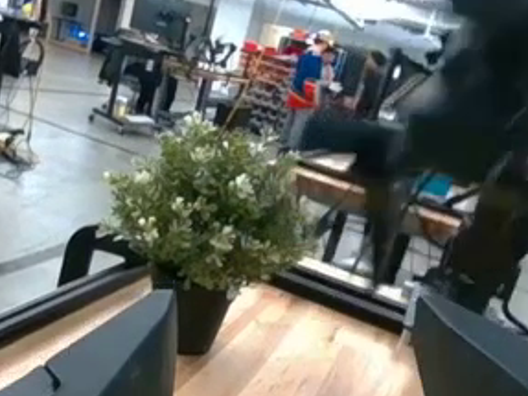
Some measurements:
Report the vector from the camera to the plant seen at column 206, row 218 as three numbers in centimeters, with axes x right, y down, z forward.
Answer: (-3.6, -0.4, 49.8)
